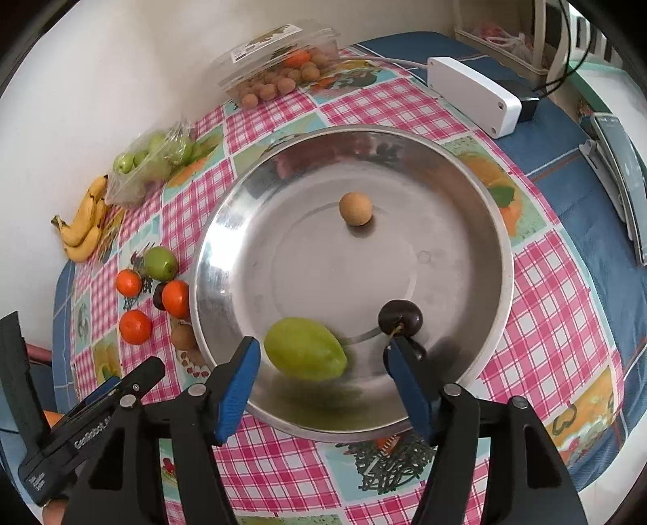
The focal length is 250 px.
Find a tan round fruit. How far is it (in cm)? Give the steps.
Location: (355, 208)
Endpoints: (339, 208), (372, 208)
Span in the image = 372 - 339 = 33 px
True span: about 2.5 cm
Distance = focal length * true span / span in the image = 250 * 2.5 / 33 = 18.9 cm
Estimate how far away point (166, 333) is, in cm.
22.6
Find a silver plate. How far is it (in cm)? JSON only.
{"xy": [465, 169], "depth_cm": 14.2}
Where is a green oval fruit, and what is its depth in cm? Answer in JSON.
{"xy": [305, 349], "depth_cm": 13.9}
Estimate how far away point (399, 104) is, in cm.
21.9
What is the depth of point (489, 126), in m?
0.171
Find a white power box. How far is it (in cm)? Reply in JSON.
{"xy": [473, 95], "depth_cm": 16.2}
